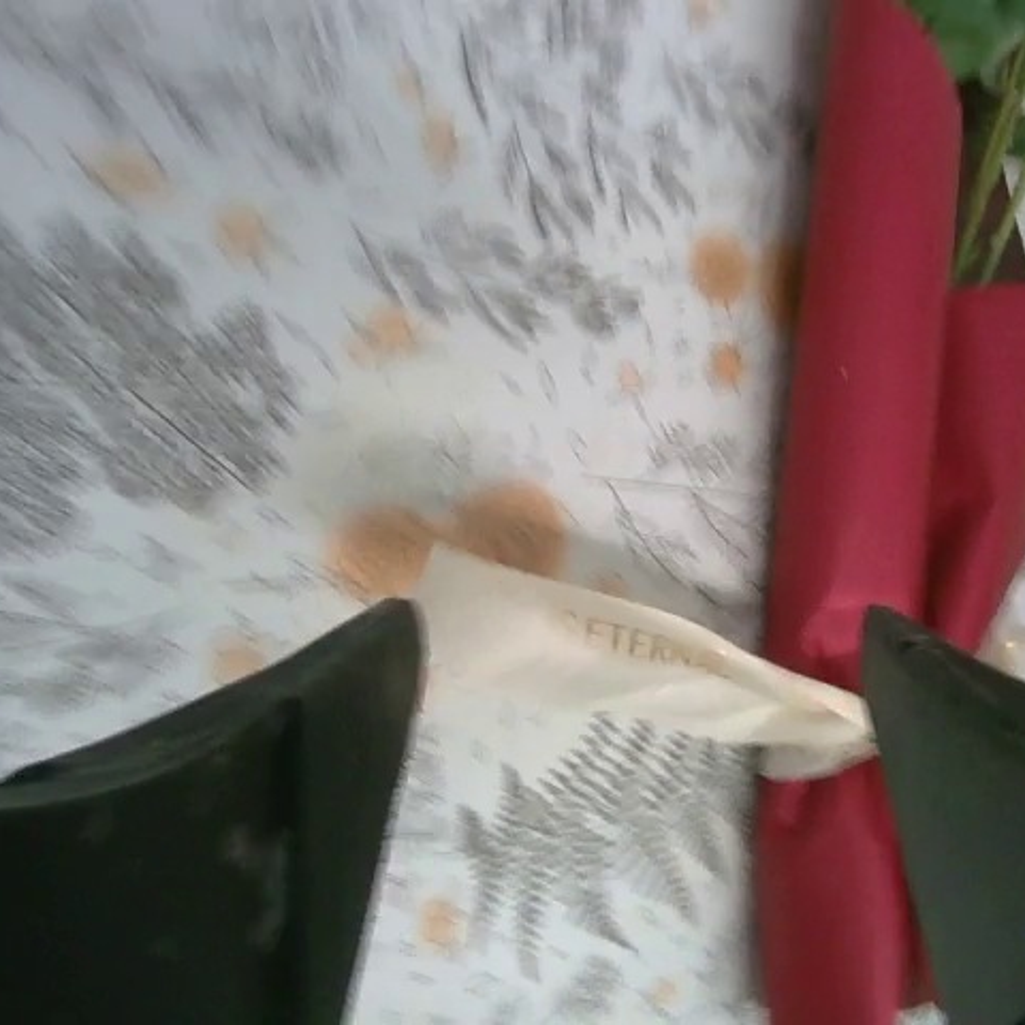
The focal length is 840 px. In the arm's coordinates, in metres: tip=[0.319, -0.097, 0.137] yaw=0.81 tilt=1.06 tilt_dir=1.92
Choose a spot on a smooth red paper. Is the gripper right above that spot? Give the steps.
Smooth red paper: at (910, 460)
Going straight down, the gripper lands at: (378, 585)
Offset right in the picture ~ 0.186 m
Offset up in the picture ~ 0.044 m
Picture right, in the arm's axes = (cos(yaw), sin(yaw)) = (cos(0.81), sin(0.81)) = (0.689, 0.724)
Picture up, in the arm's axes = (-sin(yaw), cos(yaw)) = (-0.724, 0.689)
Move = offset right * picture right + offset up * picture up = 0.186 * (0.689, 0.724) + 0.044 * (-0.724, 0.689) = (0.096, 0.165) m
Target = tip + move = (0.319, -0.097) + (0.096, 0.165) = (0.415, 0.068) m
Length of the move = sqrt(0.096**2 + 0.165**2) = 0.191 m
Lined up (within 0.02 m)? 0.191 >= 0.02, so no
